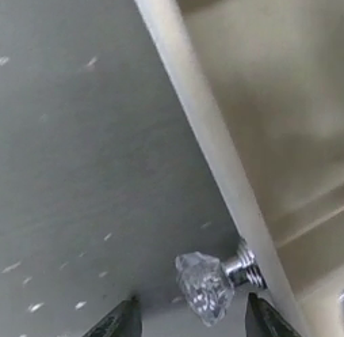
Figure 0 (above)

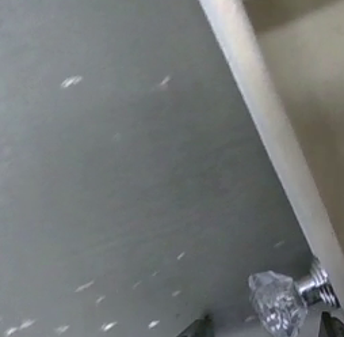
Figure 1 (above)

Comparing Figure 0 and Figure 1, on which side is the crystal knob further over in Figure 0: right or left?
left
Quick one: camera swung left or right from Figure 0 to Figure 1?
left
